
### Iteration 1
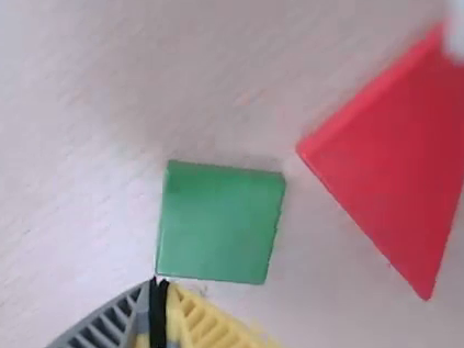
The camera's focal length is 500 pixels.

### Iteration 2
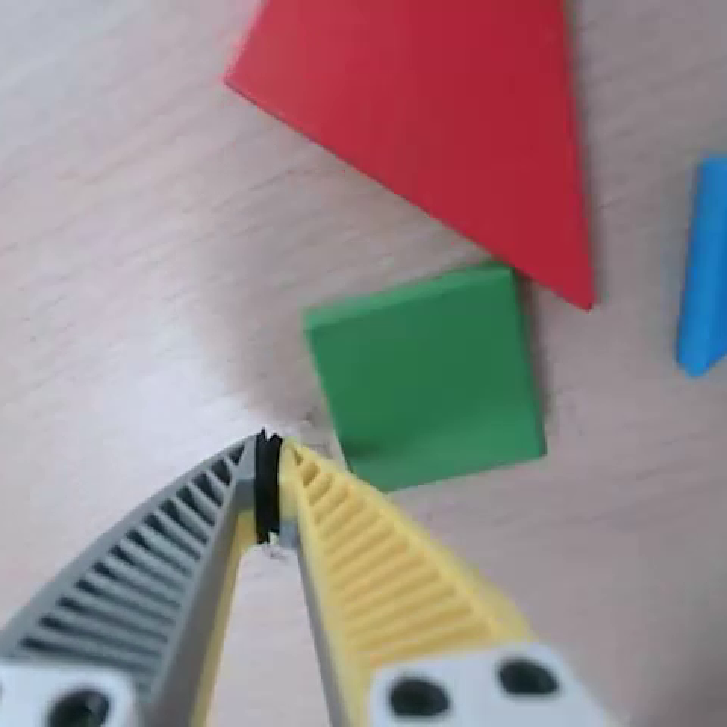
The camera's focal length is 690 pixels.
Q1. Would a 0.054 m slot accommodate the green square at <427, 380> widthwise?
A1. yep

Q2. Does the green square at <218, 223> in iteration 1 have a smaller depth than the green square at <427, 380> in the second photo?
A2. nope

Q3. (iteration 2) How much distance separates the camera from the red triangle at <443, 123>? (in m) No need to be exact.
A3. 0.11 m

